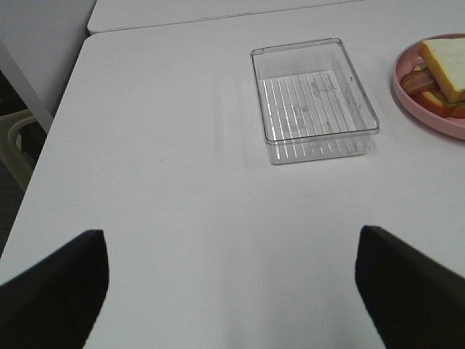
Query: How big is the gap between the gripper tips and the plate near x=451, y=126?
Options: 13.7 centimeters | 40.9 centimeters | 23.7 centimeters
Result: 40.9 centimeters
